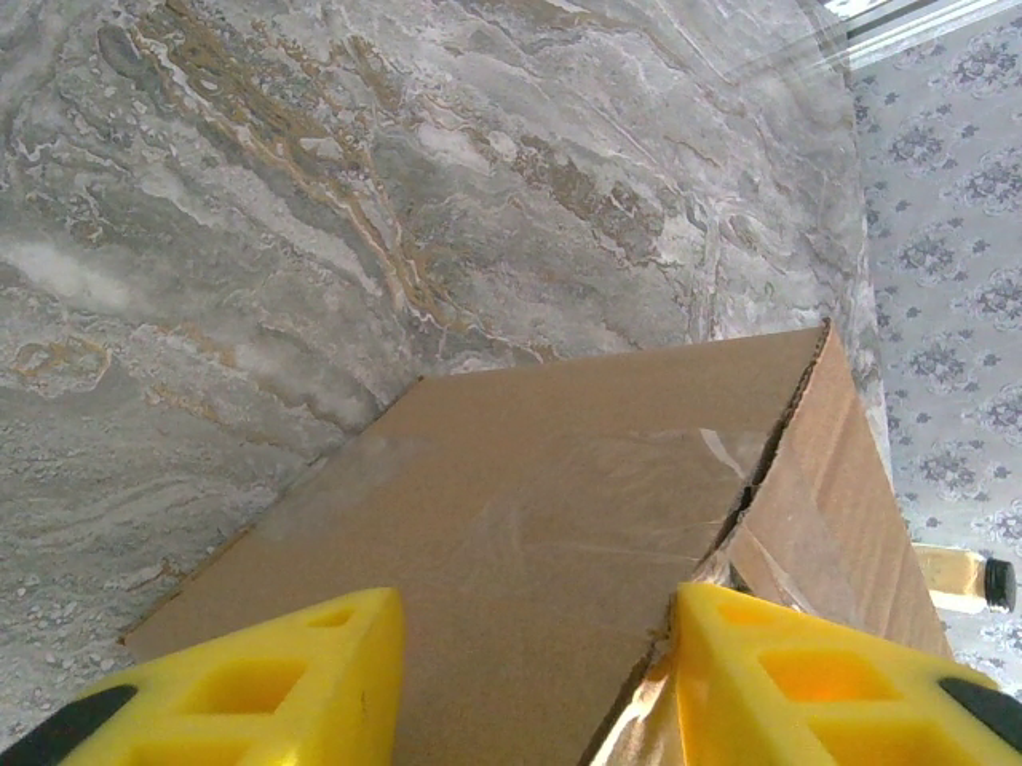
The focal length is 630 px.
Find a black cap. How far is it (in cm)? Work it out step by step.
Position in the image: (995, 578)
Endpoints: (999, 560), (999, 612)
Apparent span = 612 - 560 = 52 px
Actual span ~ 4.0 cm
Depth = focal length * actual span / apparent span = 630 * 4.0 / 52 = 48.5 cm
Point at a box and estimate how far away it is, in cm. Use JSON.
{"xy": [537, 506], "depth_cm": 12.9}
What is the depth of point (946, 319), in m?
0.655
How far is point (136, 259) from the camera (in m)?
0.189
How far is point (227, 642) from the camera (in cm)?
7.2
